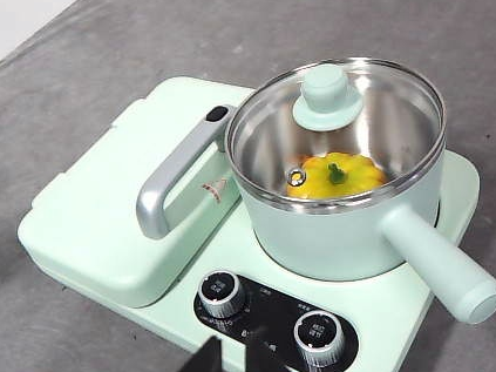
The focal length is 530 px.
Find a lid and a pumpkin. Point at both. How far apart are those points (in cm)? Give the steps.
Lid: at (328, 93), depth: about 35.8 cm
Pumpkin: at (338, 176), depth: about 39.8 cm
Difference in the image plane: about 5.5 cm
Depth difference = 39.8 - 35.8 = 4.0 cm
Total distance = sqrt(difference in the image plane^2 + depth difference^2) = sqrt(5.5^2 + 4.0^2) = 6.8 cm
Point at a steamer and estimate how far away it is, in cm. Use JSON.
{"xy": [340, 241], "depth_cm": 36.7}
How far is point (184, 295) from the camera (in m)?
0.43
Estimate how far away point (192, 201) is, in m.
0.45
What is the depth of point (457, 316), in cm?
31.0
